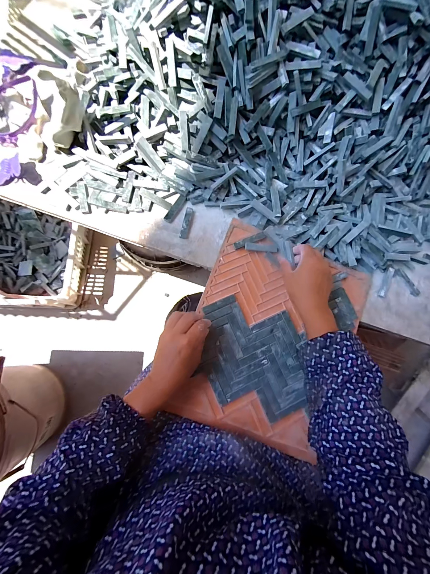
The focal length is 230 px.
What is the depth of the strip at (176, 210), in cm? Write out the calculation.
Edges: (185, 196), (166, 222)
True span ≈ 6.0 cm
Apparent span = √((185 - 166)² + (222 - 196)²) = 32 px
Distance from the camera = focal length · true span / apparent span = 230 · 6.0 / 32 = 43.1 cm
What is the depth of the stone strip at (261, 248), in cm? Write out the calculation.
Edges: (244, 247), (277, 248)
True span ≈ 6.2 cm
Apparent span = √((277 - 244)² + (248 - 247)²) = 33 px
Distance from the camera = focal length · true span / apparent span = 230 · 6.2 / 33 = 43.2 cm
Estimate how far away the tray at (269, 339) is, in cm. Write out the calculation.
Edges: (254, 226), (189, 420)
True span ≈ 37.0 cm
Apparent span = √((254 - 189)² + (420 - 226)²) = 205 px
Distance from the camera = focal length · true span / apparent span = 230 · 37.0 / 205 = 41.5 cm
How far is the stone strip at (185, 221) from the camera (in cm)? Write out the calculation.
Edges: (191, 207), (183, 239)
True span ≈ 6.0 cm
Apparent span = √((191 - 183)² + (239 - 207)²) = 33 px
Distance from the camera = focal length · true span / apparent span = 230 · 6.0 / 33 = 41.8 cm
